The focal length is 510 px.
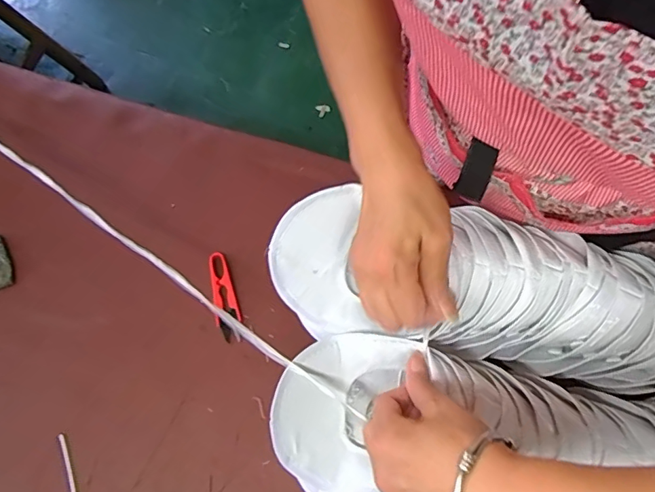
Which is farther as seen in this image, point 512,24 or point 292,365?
point 292,365

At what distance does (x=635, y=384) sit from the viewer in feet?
1.532

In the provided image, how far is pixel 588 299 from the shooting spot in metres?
0.444

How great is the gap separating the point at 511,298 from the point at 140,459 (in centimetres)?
39.5

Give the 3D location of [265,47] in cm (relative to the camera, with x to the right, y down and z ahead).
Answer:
(-19.5, -63.1, 163.0)

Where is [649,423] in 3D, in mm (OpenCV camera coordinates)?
(282, 155, 431)

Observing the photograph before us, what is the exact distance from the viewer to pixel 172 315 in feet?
1.885

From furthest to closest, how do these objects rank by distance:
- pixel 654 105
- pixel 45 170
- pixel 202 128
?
pixel 202 128, pixel 45 170, pixel 654 105

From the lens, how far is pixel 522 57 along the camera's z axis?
19.9 cm

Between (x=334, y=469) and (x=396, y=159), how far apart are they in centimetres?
26.2

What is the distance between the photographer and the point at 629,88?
167 mm

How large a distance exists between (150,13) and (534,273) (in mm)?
1609

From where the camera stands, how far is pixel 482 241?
43.0 cm

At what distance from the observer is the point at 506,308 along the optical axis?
43.4 cm

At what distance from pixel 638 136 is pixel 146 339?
51.2 centimetres

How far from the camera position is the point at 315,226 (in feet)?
1.458

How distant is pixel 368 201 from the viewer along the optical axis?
38.0 cm

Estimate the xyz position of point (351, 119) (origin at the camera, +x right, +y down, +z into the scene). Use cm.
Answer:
(1.9, -9.5, 38.2)

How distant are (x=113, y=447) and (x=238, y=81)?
130.5 cm

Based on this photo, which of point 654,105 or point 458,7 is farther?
point 458,7

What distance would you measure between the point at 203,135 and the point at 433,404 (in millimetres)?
441

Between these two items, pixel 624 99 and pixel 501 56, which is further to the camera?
pixel 501 56

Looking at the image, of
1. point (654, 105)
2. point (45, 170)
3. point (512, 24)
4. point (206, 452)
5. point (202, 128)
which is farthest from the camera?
point (202, 128)
